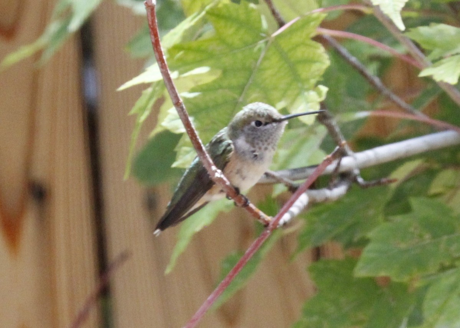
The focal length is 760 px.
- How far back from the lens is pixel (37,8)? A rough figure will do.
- 45 cm.
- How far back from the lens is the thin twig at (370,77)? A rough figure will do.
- 35 cm.
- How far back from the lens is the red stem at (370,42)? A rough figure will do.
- 31 cm.
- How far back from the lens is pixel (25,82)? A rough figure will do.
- 44 cm.
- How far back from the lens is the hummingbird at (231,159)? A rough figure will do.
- 29 cm.
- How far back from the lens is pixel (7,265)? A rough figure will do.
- 42 cm.
